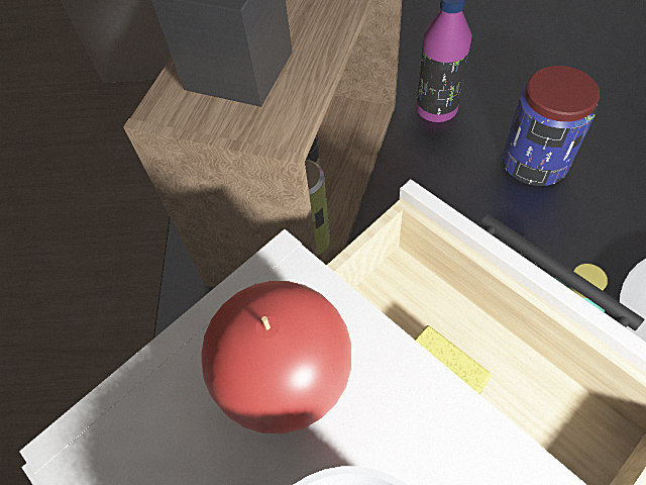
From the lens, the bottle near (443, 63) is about 28.9 in away.
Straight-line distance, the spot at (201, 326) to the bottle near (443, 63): 20.9 in.
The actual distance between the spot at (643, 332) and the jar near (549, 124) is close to 10.2 in.
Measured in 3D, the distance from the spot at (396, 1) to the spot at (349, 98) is 7.3 in.
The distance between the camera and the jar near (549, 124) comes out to 25.8 in.
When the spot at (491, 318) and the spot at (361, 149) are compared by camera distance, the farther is the spot at (361, 149).
